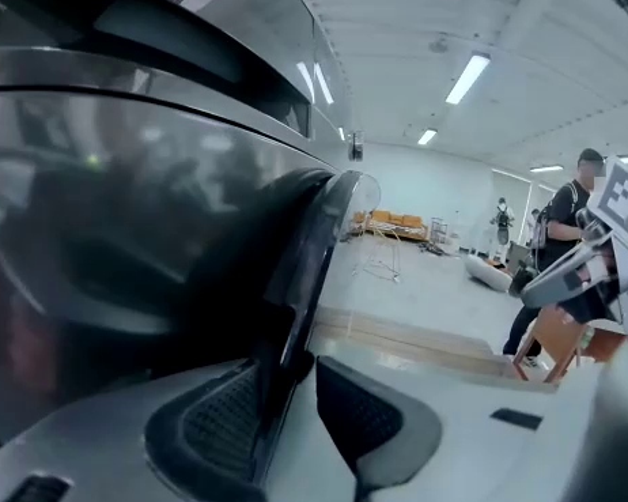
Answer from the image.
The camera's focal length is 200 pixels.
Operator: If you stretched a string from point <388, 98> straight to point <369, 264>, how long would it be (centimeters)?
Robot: 295
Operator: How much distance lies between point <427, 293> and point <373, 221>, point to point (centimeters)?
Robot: 380
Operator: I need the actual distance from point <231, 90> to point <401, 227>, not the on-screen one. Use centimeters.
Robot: 606
